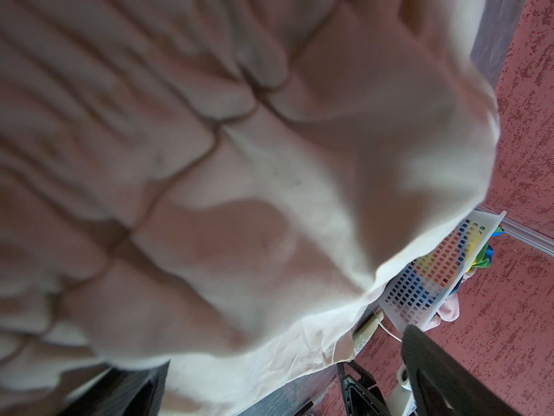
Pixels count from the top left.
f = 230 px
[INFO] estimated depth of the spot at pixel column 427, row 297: 485mm.
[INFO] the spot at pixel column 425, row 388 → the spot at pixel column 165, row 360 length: 89mm.
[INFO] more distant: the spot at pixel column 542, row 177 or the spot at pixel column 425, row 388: The spot at pixel column 542, row 177.
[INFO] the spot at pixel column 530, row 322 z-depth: 630mm.
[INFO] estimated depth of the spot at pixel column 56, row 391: 69mm.
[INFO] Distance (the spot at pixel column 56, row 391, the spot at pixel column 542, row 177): 745mm.
